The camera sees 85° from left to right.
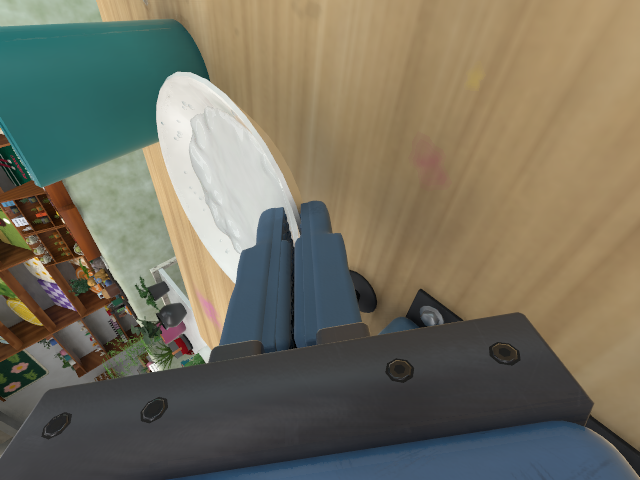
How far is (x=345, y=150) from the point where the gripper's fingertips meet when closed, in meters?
0.068

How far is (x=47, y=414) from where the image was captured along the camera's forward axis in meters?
0.064

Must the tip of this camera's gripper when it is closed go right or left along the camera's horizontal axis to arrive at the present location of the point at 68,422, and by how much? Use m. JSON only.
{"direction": "left", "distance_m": 0.035}

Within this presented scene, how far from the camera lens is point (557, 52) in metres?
0.109

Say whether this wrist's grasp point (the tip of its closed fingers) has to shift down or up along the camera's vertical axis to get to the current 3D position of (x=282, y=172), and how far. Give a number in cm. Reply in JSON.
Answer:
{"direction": "up", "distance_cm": 2.3}

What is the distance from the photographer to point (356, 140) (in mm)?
186

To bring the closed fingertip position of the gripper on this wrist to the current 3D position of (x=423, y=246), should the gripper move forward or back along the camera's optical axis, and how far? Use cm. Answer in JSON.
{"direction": "forward", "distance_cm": 3.4}

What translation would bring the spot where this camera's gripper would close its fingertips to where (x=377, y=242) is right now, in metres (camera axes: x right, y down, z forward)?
(0.044, 0.005, 0.059)

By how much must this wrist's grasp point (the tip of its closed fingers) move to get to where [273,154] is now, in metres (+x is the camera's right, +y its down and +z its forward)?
(-0.009, -0.030, -0.018)

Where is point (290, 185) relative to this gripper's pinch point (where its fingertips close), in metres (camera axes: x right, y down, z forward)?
(-0.002, -0.019, -0.014)

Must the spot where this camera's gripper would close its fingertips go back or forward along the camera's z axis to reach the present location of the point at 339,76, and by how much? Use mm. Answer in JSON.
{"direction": "forward", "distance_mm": 22}

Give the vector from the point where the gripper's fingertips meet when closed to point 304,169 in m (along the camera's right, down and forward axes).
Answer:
(-0.001, -0.044, 0.079)

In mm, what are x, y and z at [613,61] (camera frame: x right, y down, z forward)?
(85, -52, 101)

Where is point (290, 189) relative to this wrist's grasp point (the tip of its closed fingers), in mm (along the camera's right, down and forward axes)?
(-2, -16, -17)

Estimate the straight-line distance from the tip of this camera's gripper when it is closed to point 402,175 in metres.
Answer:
0.062

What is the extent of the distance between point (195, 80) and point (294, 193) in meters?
0.063

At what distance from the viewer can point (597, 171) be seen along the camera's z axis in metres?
0.116

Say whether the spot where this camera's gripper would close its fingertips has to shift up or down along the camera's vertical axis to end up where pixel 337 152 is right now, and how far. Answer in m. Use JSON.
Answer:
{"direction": "up", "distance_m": 0.047}

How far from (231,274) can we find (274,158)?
0.398ft
